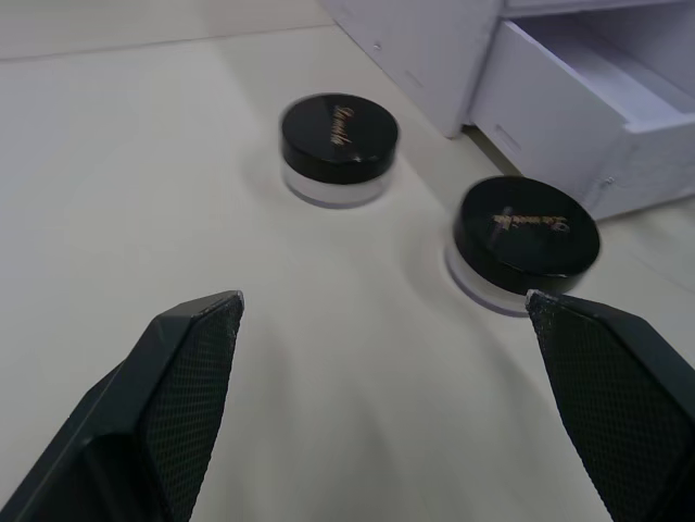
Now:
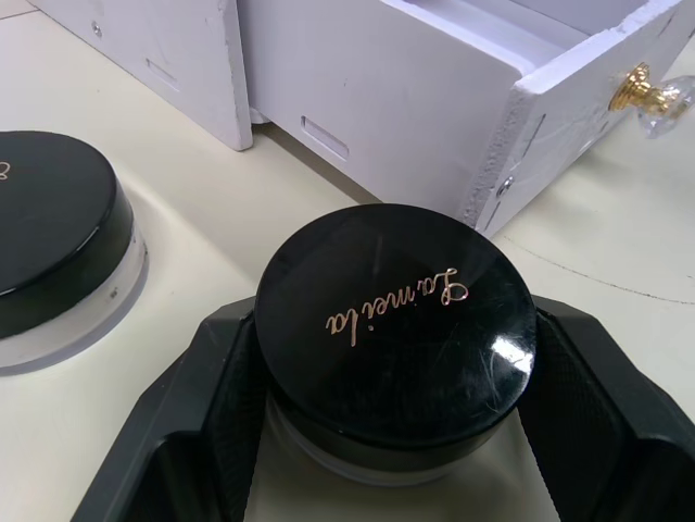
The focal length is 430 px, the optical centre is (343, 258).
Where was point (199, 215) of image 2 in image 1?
[418, 166]
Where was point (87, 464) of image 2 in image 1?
[351, 253]
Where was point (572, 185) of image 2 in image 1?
[669, 217]
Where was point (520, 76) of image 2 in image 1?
[626, 122]
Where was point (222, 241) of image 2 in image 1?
[429, 182]
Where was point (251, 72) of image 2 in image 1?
[474, 93]
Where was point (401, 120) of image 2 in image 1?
[557, 137]
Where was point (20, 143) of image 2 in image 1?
[353, 101]
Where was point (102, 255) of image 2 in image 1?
[384, 162]
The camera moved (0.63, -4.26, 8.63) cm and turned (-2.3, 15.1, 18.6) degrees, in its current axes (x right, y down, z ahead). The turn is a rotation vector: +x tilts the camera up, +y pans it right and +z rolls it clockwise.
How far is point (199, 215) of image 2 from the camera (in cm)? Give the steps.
Same point in image 1: (418, 166)
Lens distortion: small
Corrected for the turn = (418, 166) rotated by (2.3, -15.1, -18.6) degrees = (270, 147)
Parallax in x = 270 - 199 = 71 px
Pixels from centre = 270 - 343 = -73 px
Depth = (focal length · move right - pixels from centre · move ahead) / parallax = (430 · 0.63 - (-73) · 8.63) / 71 = (270.9 - (-629.99)) / 71 = 900.89 / 71 = 12.7 cm
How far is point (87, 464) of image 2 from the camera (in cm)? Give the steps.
Same point in image 1: (351, 253)
Lens distortion: small
Corrected for the turn = (351, 253) rotated by (2.3, -15.1, -18.6) degrees = (233, 252)
Parallax in y = 252 - 464 = -212 px
Pixels from centre = 252 - 258 = -6 px
Depth = (focal length · move down - pixels from centre · move ahead) / parallax = (430 · (-4.26) - (-6) · 8.63) / (-212) = (-1831.8 - (-51.78)) / (-212) = -1780.02 / (-212) = 8.4 cm
